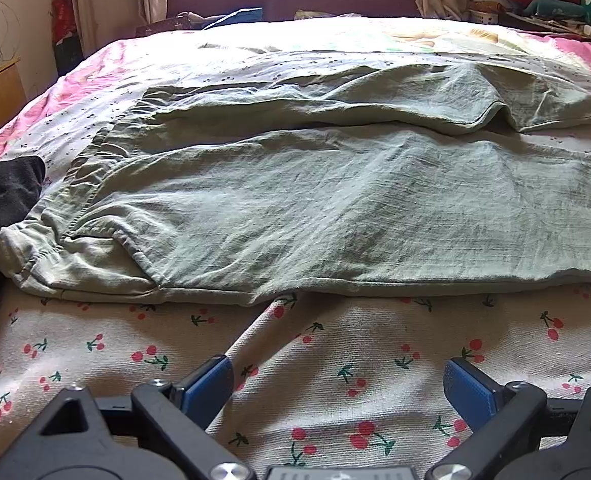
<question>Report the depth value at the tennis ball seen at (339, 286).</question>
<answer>I'd need a view that shows the tennis ball, and this one doesn't.</answer>
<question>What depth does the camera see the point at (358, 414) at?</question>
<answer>0.142 metres</answer>
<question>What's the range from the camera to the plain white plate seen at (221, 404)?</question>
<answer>I can't find the plain white plate in this picture.</answer>
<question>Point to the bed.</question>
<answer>(336, 368)</answer>
